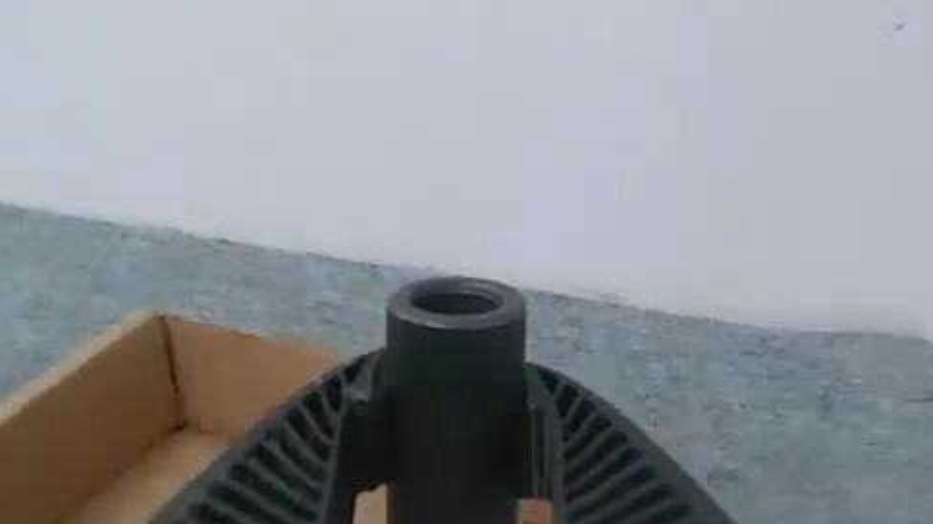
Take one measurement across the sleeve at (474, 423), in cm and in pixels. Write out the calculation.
True size ≈ 2.0 cm
Edge pixels: (386, 423), (529, 423)
Size in the image = 529 - 386 = 143 px
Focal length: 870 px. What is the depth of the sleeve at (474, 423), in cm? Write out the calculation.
Distance from the camera = focal length * true size / size in the image = 870 * 2.0 / 143 = 12.2 cm
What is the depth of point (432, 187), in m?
0.394
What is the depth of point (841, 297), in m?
0.398
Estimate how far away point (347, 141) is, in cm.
38.9
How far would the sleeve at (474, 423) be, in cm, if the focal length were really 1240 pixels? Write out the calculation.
Distance from the camera = focal length * true size / size in the image = 1240 * 2.0 / 143 = 17.3 cm
